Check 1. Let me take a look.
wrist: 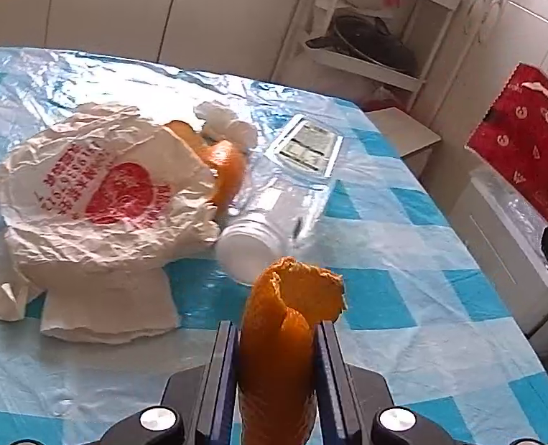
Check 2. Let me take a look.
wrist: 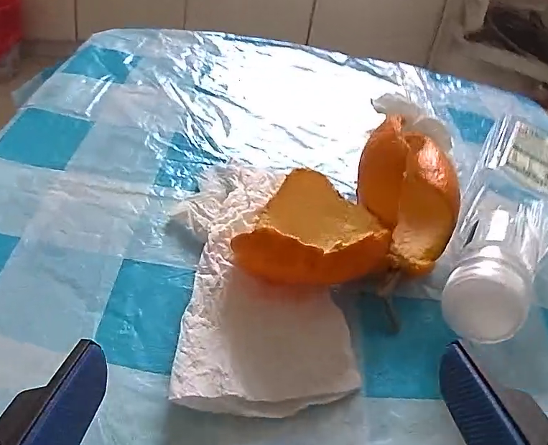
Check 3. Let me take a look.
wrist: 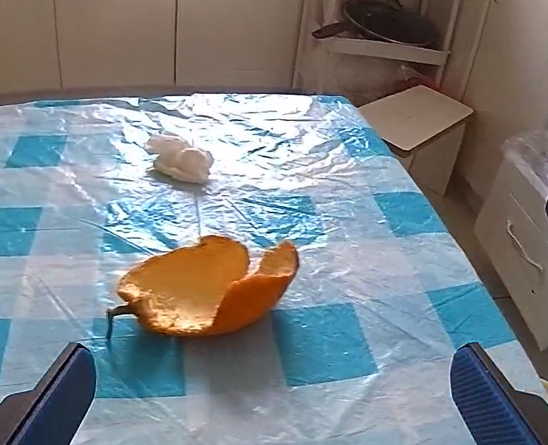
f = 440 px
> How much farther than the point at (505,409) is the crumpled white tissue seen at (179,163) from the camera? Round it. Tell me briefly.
Roughly 28 cm farther from the camera.
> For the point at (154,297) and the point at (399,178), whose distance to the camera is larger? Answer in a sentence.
It's the point at (399,178).
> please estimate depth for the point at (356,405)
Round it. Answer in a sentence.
I'd say 22 cm.
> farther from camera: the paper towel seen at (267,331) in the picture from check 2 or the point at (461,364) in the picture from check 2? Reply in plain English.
Probably the paper towel seen at (267,331) in the picture from check 2.
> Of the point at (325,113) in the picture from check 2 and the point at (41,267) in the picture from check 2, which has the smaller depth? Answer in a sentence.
The point at (41,267) in the picture from check 2 is closest.
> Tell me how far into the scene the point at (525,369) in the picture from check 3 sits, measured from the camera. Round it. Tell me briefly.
Maybe 24 cm.
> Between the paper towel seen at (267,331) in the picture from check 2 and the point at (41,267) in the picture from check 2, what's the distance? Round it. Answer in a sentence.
I'd say 11 cm.
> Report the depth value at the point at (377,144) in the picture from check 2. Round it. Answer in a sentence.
Its depth is about 21 cm.
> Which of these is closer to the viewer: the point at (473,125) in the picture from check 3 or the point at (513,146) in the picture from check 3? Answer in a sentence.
The point at (513,146) in the picture from check 3 is in front.
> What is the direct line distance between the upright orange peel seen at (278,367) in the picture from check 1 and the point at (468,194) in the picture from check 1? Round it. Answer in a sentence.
The distance is about 89 cm.
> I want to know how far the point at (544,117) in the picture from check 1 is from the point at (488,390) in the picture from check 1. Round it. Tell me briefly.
18 cm or so.
